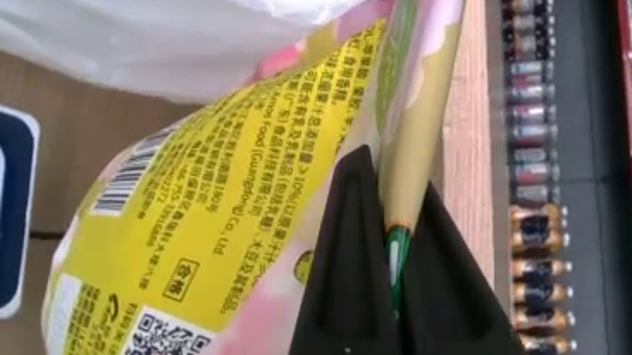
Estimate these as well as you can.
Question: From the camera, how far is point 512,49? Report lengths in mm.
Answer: Depth: 1735 mm.

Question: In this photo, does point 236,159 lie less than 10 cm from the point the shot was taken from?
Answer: no

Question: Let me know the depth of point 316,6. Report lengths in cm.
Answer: I'd say 32.9 cm.

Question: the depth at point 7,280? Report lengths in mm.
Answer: Point 7,280 sits about 241 mm away.

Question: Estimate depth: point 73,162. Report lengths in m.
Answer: 0.356 m or so.

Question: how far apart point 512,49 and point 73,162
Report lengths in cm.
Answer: 161.4 cm or so.

